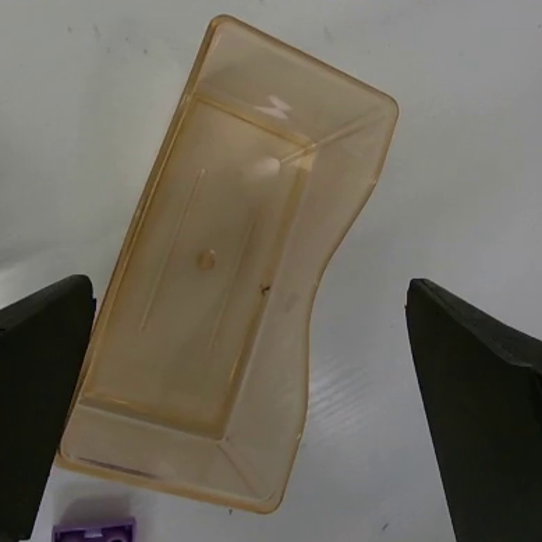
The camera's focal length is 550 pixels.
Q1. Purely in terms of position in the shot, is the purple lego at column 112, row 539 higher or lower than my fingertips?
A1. Lower

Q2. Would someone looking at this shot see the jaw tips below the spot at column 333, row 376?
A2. No

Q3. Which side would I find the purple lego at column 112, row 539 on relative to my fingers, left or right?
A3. Left

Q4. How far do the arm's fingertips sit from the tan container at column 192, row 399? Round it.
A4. 11 cm

